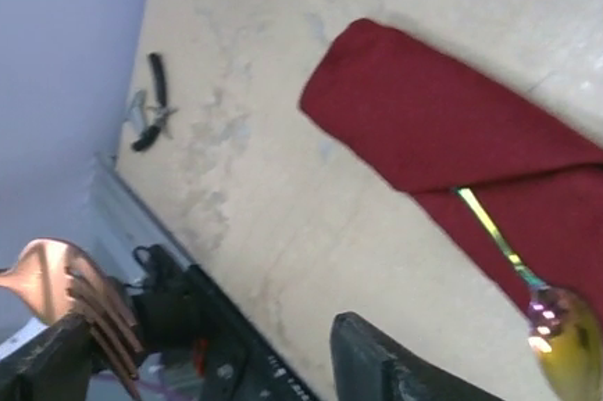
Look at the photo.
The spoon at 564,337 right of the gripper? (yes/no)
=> yes
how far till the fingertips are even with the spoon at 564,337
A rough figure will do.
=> 8 centimeters
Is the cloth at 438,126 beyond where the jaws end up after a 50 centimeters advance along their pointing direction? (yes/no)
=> no
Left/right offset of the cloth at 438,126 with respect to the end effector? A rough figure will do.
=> 13 centimeters right
